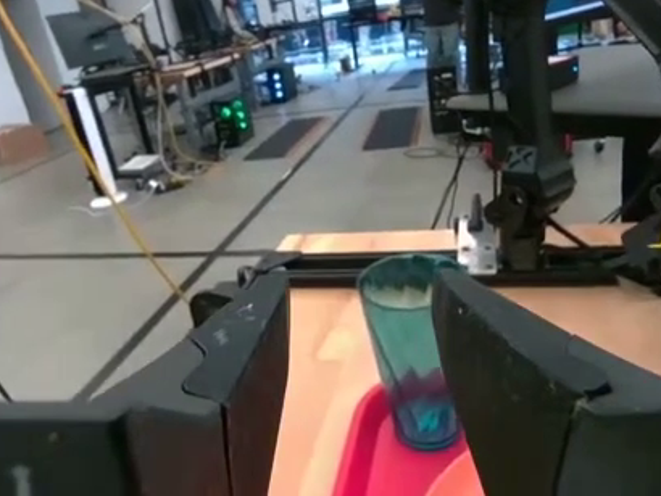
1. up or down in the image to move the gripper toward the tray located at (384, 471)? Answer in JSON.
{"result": "down"}
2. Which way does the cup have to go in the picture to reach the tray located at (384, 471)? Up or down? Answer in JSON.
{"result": "down"}
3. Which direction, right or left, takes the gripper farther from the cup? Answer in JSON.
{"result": "left"}
